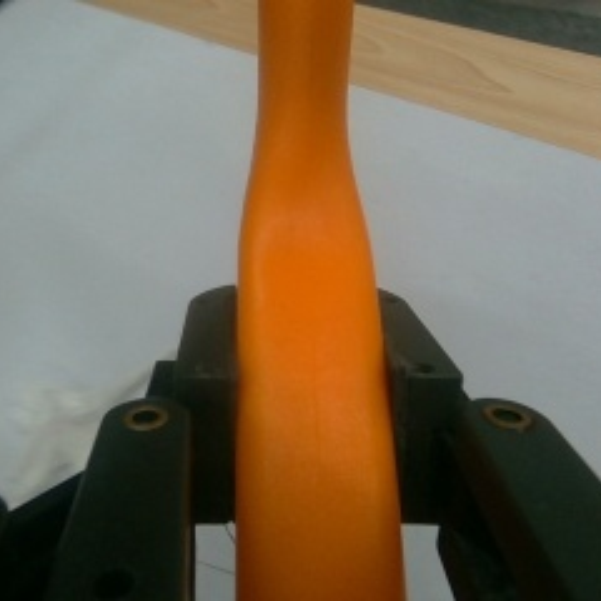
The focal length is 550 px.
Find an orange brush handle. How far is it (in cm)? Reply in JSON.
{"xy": [316, 507], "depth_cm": 7.2}
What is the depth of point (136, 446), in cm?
6.7
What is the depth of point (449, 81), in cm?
32.4
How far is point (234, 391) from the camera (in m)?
0.079
